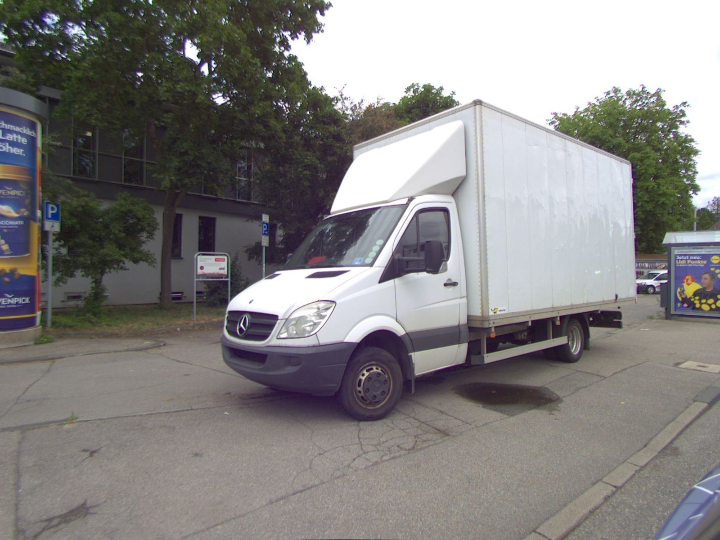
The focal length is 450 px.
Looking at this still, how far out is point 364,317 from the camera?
4228 mm

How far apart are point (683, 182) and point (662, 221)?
367 centimetres

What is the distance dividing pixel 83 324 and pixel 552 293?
10487 millimetres

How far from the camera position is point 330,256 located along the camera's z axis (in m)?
5.24

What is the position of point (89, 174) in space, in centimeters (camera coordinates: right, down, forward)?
(-951, -324, 1545)

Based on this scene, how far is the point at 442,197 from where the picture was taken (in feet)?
17.2

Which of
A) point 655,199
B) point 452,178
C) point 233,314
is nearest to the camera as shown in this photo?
point 233,314

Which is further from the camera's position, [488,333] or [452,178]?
[488,333]

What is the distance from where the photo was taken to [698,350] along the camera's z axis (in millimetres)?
8426

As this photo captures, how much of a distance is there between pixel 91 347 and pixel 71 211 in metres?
5.39

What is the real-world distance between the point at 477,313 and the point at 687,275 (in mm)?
12124

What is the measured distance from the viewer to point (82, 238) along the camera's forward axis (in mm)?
11286

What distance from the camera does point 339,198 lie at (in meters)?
5.95

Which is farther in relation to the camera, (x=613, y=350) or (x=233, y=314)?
(x=613, y=350)

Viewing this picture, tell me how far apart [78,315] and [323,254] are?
9.77 m

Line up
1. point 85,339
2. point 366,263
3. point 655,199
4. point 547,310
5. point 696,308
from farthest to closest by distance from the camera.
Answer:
point 655,199 > point 696,308 > point 85,339 > point 547,310 > point 366,263

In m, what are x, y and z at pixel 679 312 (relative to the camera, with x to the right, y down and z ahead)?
(9.86, 1.27, 14.06)

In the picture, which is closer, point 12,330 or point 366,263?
point 366,263

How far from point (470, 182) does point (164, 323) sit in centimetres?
944

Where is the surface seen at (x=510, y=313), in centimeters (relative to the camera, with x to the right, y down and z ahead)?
(182, 51, 550)

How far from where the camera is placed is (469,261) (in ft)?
17.9

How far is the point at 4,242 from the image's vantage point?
285 inches

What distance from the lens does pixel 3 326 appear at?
286 inches
